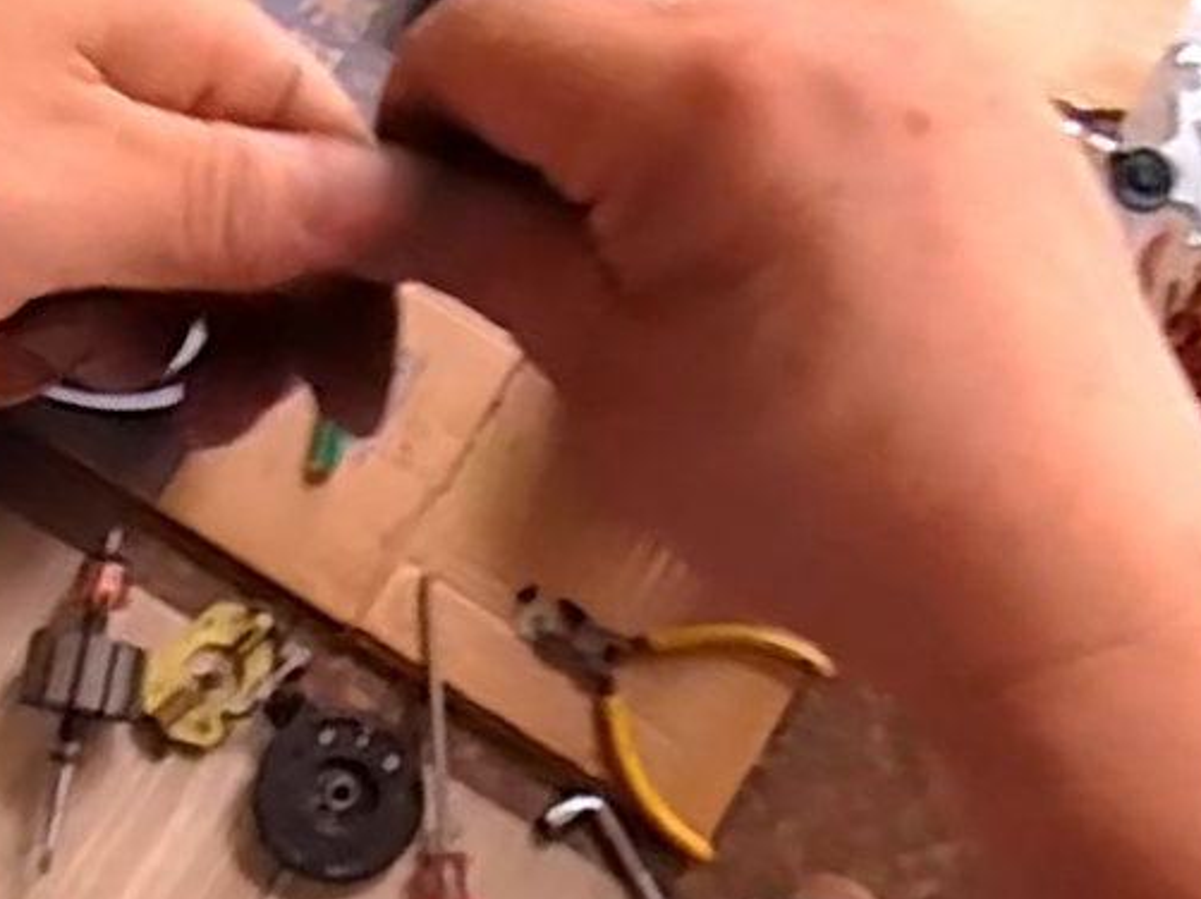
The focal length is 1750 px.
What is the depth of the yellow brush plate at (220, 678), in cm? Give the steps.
Edges: (154, 730), (271, 613)
Actual size across the view ≈ 7.0 cm
Size in the image = √((271 − 154)² + (730 − 613)²) = 165 px
Depth = focal length × actual size / size in the image = 1750 × 7.0 / 165 = 74.2 cm
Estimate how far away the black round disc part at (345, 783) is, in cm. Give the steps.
Edges: (335, 707), (335, 888)
Actual size across the view ≈ 7.5 cm
Size in the image = 888 − 707 = 181 px
Depth = focal length × actual size / size in the image = 1750 × 7.5 / 181 = 72.5 cm
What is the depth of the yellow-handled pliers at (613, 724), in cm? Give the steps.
Edges: (524, 587), (710, 861)
Actual size across the view ≈ 14.0 cm
Size in the image = √((710 − 524)² + (861 − 587)²) = 331 px
Depth = focal length × actual size / size in the image = 1750 × 14.0 / 331 = 74.0 cm
